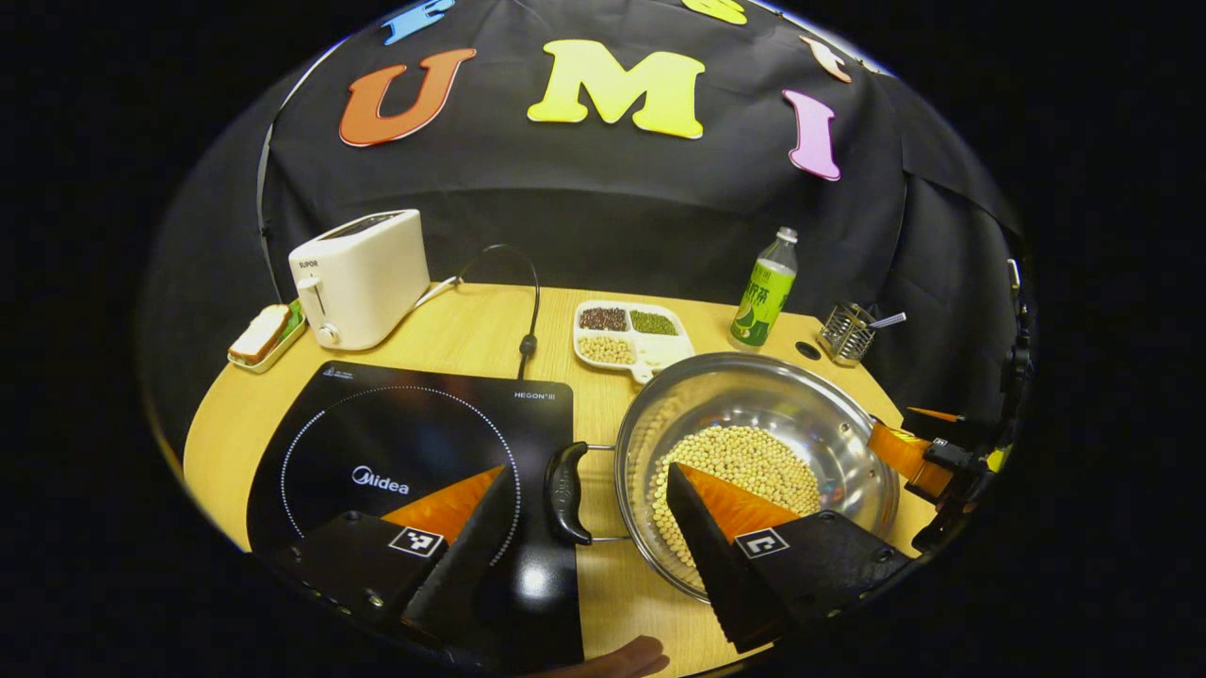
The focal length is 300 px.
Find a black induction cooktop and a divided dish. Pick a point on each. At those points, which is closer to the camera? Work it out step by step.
Black induction cooktop: pixel (415, 452), depth ~ 16.4 cm
Divided dish: pixel (626, 333), depth ~ 36.8 cm
Compare the depths: 16.4 < 36.8
Closer to the camera: black induction cooktop
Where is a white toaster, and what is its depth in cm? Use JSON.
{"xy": [364, 275], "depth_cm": 25.7}
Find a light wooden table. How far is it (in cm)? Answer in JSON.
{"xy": [471, 330], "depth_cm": 36.7}
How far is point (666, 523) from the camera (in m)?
0.16
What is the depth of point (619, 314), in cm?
41.3
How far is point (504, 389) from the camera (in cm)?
23.6
